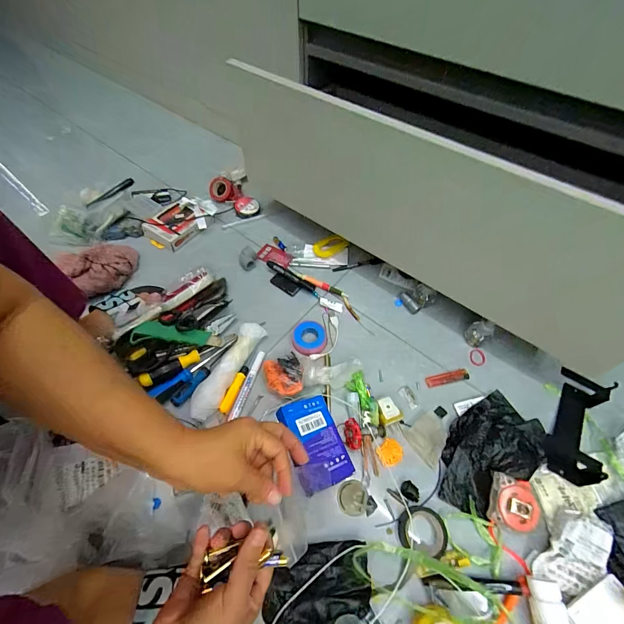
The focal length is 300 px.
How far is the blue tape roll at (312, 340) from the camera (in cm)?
60.7
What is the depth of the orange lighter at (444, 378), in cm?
57.5
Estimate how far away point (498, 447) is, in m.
0.476
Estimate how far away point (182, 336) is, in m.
0.541
